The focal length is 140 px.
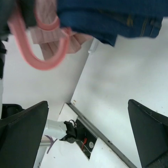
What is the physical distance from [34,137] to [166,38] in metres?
0.545

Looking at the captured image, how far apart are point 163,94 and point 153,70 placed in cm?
10.0

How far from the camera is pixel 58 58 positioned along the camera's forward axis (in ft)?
0.726

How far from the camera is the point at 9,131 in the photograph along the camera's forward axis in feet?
0.276

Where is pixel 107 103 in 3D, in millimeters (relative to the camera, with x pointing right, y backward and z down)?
(110, -645, 91)

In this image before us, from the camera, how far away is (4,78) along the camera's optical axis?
715mm

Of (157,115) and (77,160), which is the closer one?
(157,115)

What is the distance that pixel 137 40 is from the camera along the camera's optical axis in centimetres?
59.2

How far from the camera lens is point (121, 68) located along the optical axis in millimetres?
626

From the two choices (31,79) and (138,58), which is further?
(31,79)

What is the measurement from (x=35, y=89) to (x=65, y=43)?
653mm

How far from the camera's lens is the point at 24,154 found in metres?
0.100

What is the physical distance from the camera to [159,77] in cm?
47.0

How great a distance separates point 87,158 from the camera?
0.664 m

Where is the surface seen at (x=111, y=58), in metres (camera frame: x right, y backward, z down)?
(0.139, -0.698, -0.131)

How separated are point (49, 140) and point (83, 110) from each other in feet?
1.265

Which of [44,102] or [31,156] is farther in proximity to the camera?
[44,102]

